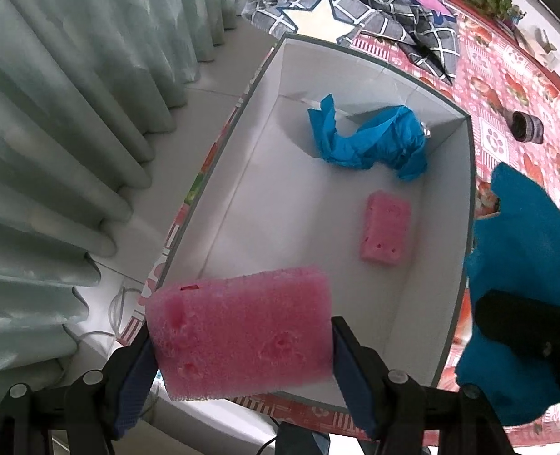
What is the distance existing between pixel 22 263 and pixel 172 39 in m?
0.77

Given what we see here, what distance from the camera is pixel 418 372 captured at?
175mm

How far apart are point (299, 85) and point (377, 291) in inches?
9.07

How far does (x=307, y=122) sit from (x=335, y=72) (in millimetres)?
69

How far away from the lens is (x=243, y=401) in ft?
0.65

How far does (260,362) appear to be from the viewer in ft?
0.30

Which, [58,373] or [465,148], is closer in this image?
[465,148]

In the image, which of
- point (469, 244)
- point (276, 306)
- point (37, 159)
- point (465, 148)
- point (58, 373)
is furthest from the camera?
point (58, 373)

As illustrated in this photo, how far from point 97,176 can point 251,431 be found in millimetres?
862

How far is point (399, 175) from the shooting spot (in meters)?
0.27

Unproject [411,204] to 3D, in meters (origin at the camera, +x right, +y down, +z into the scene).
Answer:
(0.144, -0.027, 0.281)

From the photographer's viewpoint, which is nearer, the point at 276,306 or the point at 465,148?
the point at 276,306

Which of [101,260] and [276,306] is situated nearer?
[276,306]

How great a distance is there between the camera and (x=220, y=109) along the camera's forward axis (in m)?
0.95

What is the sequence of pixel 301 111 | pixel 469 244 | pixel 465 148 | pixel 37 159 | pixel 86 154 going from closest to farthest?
pixel 469 244
pixel 465 148
pixel 301 111
pixel 37 159
pixel 86 154

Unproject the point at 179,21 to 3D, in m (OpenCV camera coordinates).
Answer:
(-0.282, -0.655, 0.654)

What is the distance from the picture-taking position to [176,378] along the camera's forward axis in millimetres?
89

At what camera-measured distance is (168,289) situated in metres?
0.10

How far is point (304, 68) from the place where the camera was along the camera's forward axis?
10.06 inches

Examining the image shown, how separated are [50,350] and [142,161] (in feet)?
2.26

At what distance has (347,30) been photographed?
1.093 feet

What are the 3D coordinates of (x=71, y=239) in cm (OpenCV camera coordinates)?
(-51.6, 1.9, 55.4)

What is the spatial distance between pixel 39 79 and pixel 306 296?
554 mm
